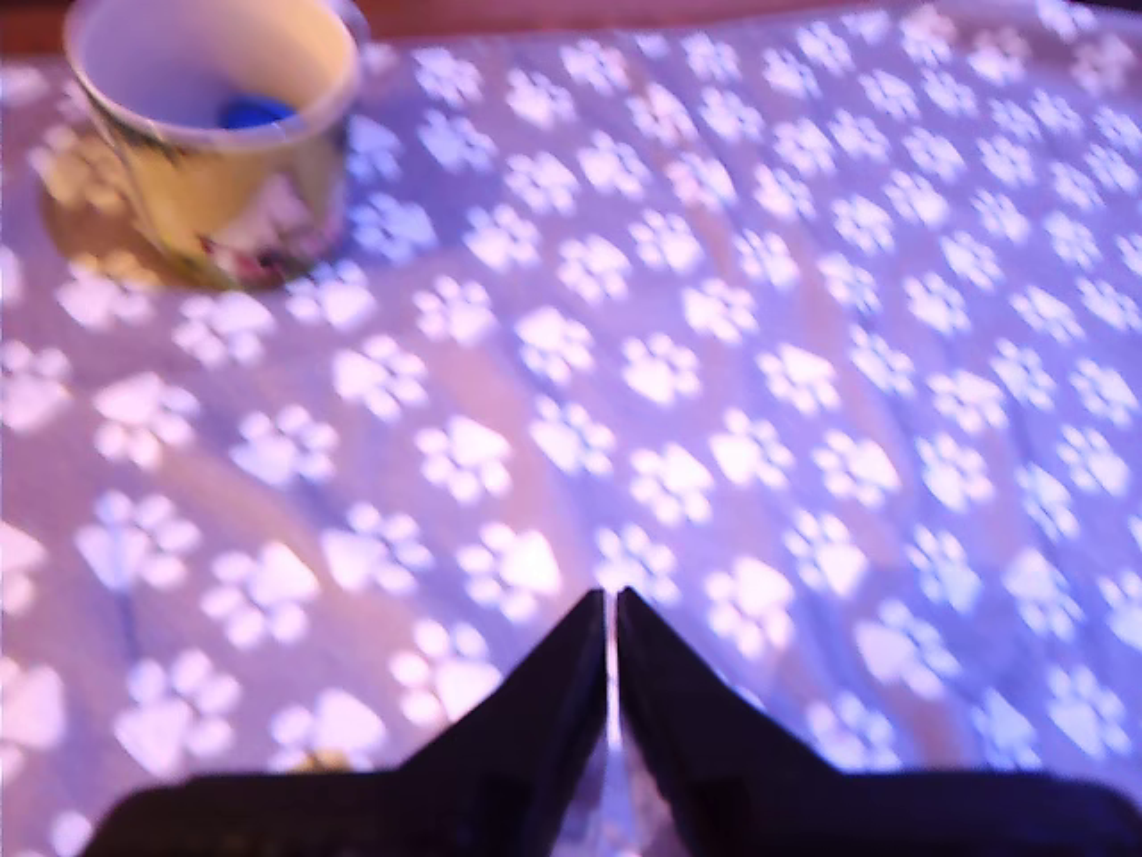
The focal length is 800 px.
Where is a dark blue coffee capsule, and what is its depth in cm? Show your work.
Pixel: (257, 113)
Edges: (222, 112), (293, 112)
Span in the image = 293 - 222 = 71 px
Real span ≈ 2.7 cm
Depth = focal length · real span / span in the image = 800 · 2.7 / 71 = 30.4 cm
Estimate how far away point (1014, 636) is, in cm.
29.5
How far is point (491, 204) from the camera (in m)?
0.341
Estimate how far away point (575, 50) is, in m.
0.401
